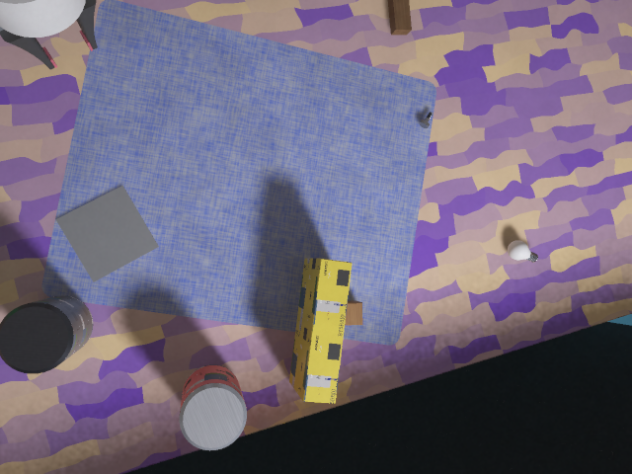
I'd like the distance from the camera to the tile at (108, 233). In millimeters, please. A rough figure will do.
654 millimeters
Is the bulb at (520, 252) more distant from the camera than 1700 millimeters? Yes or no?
no
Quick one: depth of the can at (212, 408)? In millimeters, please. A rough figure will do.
570 millimeters
